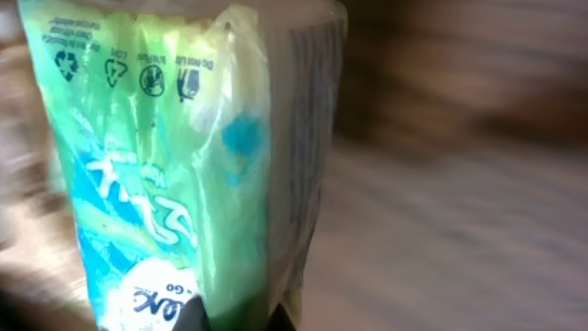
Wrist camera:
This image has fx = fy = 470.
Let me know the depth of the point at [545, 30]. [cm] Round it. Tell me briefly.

Around 9cm.

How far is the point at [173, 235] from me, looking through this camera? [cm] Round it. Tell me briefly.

Somewhere near 8cm.

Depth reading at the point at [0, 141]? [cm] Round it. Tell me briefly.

About 20cm.

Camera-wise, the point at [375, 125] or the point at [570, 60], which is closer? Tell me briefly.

The point at [570, 60] is the nearer one.

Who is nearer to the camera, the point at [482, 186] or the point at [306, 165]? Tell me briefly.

Looks like the point at [306, 165].

